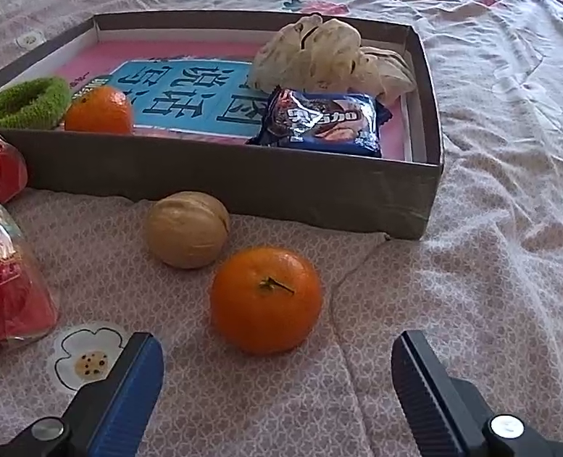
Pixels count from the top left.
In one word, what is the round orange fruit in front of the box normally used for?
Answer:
Eating
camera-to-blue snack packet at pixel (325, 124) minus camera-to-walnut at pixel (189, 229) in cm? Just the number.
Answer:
3.8
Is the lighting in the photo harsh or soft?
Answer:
Fairly soft
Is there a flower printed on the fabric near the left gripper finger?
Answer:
Yes, a white flower is printed on the fabric there.
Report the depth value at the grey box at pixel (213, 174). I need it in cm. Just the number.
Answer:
19.3
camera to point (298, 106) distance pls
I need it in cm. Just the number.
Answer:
21.4
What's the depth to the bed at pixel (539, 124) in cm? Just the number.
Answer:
28.1
